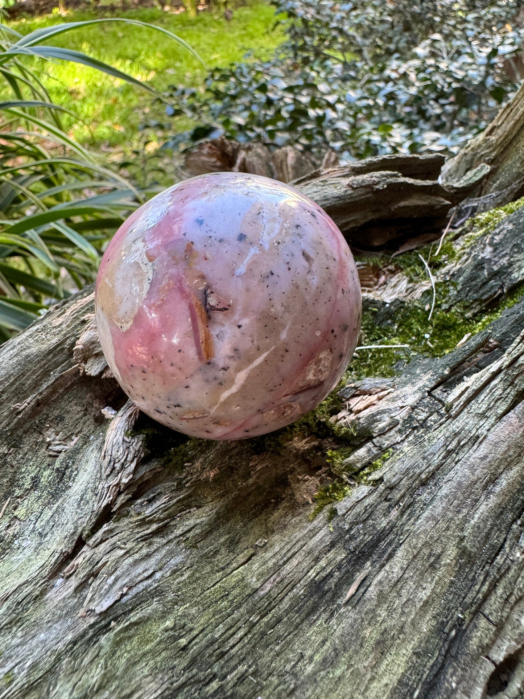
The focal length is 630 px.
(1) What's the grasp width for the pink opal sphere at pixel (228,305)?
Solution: 2.6 inches
